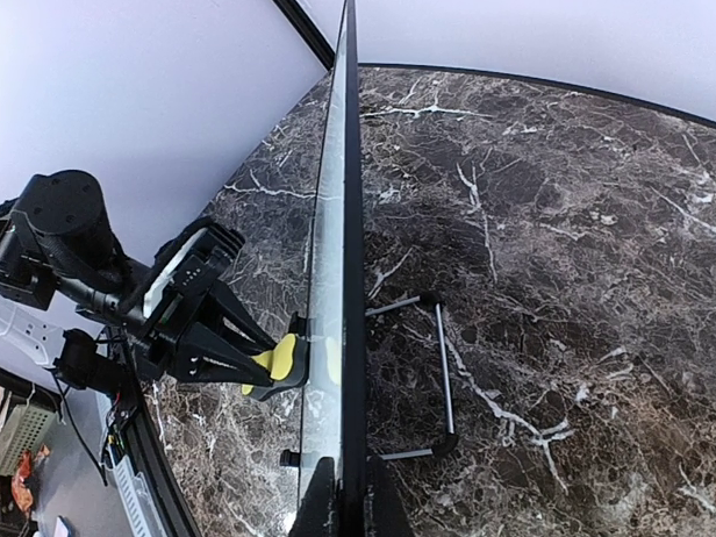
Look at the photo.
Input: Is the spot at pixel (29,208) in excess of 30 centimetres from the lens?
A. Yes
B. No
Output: B.
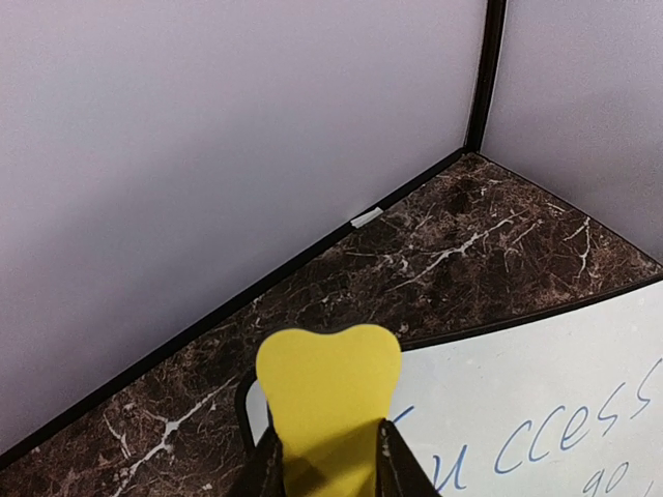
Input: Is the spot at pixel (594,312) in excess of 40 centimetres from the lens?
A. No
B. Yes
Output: A.
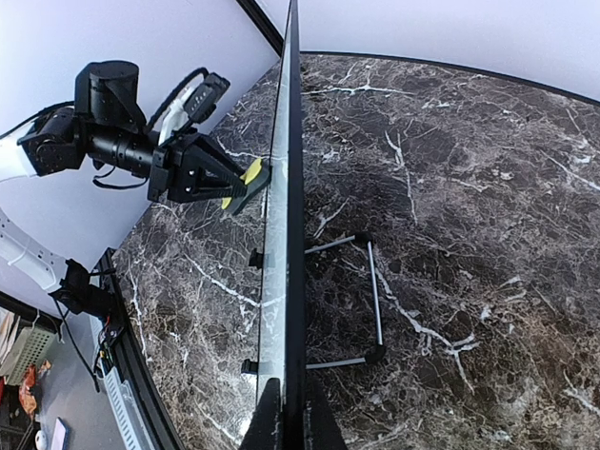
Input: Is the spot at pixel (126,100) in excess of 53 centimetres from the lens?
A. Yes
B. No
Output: B.
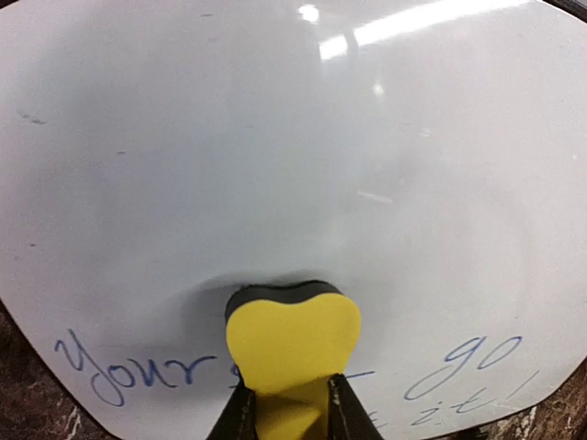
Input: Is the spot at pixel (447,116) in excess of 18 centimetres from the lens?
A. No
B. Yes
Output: A.
